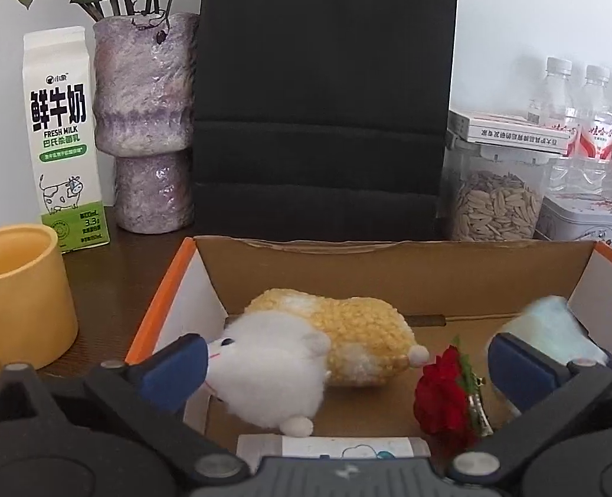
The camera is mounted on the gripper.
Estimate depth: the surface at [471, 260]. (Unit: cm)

31.3

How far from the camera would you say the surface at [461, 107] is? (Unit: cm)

50.3

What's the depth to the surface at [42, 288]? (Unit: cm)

25.6

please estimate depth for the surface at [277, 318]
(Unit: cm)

21.1

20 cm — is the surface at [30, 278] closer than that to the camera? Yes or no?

No.

